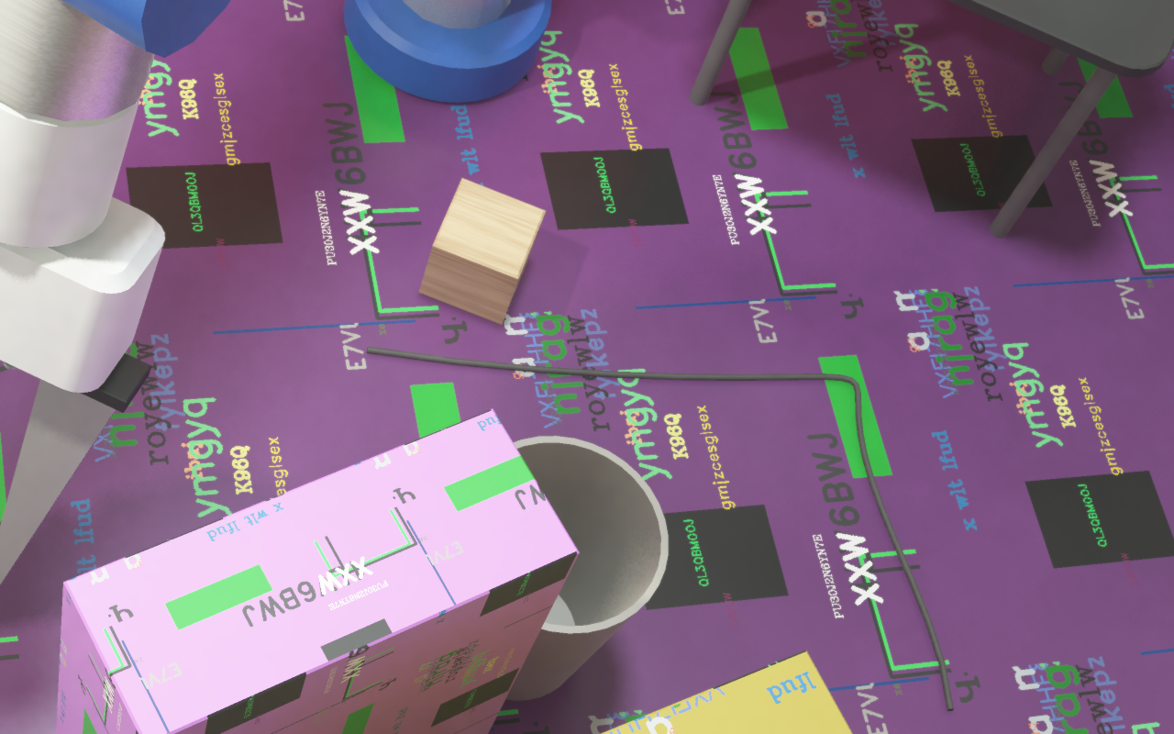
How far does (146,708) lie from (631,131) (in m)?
0.51

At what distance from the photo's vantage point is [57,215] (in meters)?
0.67

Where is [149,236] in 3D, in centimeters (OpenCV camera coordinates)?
(-14.2, -4.3, 70.7)

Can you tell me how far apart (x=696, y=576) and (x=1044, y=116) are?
0.35 meters

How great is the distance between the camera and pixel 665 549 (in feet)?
2.81

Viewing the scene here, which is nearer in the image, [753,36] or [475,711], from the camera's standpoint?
[475,711]

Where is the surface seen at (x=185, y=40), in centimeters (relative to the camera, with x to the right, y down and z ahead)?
(-11.7, -9.5, 63.5)

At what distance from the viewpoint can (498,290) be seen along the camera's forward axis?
99.1 centimetres

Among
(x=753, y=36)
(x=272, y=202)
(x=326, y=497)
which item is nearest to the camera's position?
(x=326, y=497)

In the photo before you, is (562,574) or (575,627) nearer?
(562,574)

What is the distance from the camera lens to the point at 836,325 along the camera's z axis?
41.63 inches

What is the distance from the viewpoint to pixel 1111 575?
101.9 centimetres

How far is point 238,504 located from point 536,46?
0.935 ft

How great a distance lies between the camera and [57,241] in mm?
682

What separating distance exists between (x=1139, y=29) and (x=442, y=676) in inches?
18.15

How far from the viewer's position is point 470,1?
103.7cm

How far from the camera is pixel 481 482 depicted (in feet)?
2.38

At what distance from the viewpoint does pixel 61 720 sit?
762mm

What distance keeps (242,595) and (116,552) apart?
245 millimetres

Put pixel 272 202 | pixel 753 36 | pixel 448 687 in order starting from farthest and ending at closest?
pixel 753 36, pixel 272 202, pixel 448 687

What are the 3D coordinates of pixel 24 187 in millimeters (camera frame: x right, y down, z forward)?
(-172, -55, 661)

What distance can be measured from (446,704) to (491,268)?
0.830ft

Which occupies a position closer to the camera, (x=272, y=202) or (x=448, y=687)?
(x=448, y=687)
